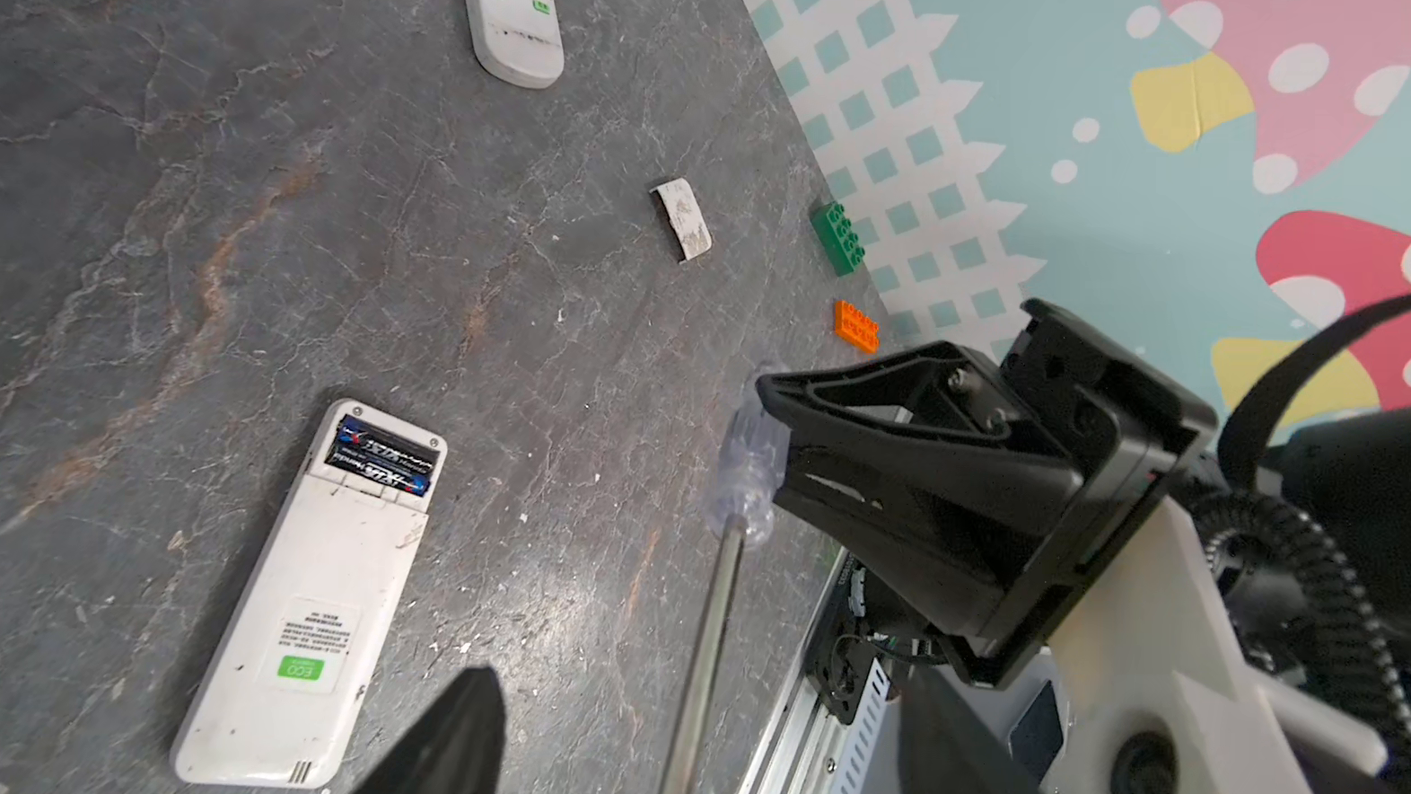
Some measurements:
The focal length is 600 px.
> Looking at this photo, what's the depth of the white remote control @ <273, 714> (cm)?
22.7 cm
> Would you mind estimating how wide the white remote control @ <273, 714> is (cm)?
5.6 cm
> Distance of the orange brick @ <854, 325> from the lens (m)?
0.605 m
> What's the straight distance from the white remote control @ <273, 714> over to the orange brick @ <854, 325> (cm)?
51.9 cm
